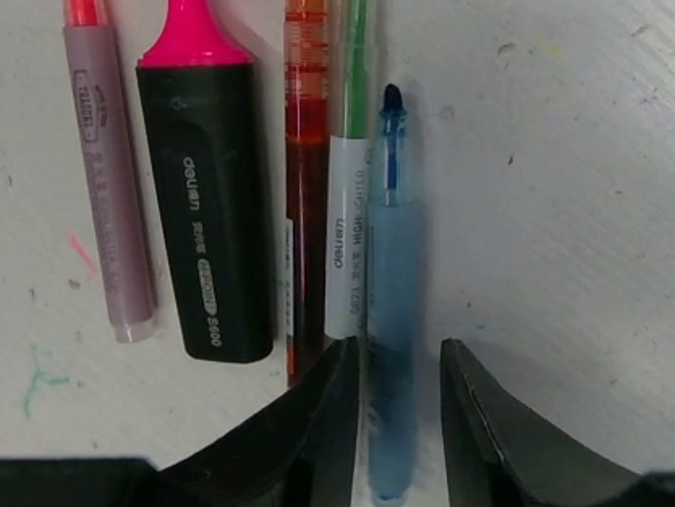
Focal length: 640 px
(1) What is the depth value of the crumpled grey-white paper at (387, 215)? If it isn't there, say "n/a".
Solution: n/a
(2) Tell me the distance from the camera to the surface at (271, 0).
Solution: 144 mm.
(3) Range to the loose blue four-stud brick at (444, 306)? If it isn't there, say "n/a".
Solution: n/a
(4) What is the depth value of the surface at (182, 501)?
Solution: 50 mm.
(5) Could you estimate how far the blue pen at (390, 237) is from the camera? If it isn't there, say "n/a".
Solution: 144 mm.
